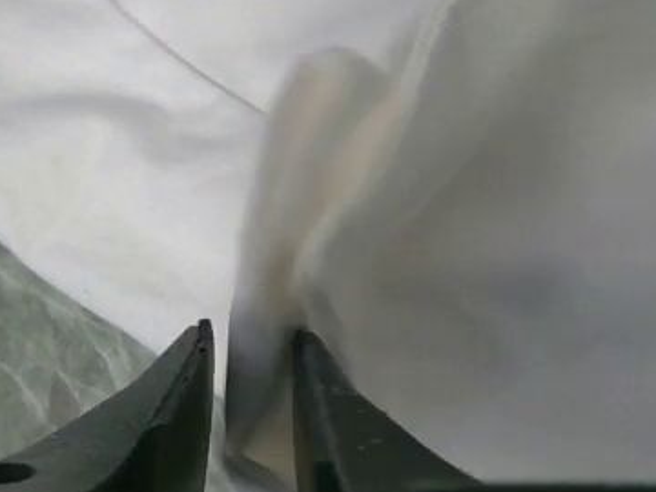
[request] Tell me if the pinched cloth at pixel column 257, row 365 is up or down from the white t-shirt at pixel column 467, row 184 in this photo.
[reply] down
[request] Getting the white t-shirt at pixel column 467, row 184 to the pinched cloth at pixel column 257, row 365 means moving it which way on screen, right or left?
[reply] left
[request] Advancing 0.83 inches: do the gripper fingertips pass the white t-shirt at pixel column 467, row 184?
[reply] no
